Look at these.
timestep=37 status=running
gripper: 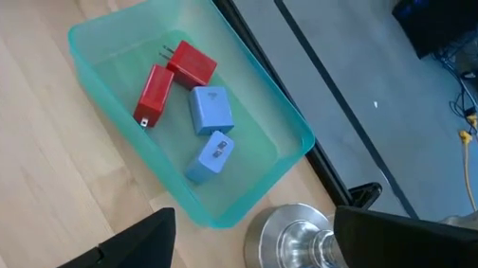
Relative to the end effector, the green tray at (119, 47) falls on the left.
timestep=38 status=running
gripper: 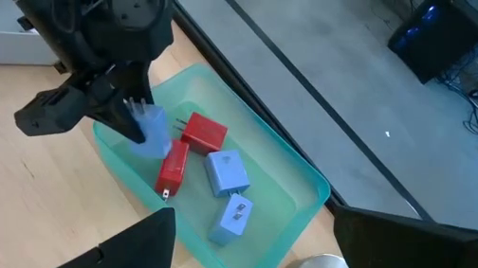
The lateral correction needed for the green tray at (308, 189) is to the right.
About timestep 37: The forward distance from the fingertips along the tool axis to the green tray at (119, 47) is 12.0 in.
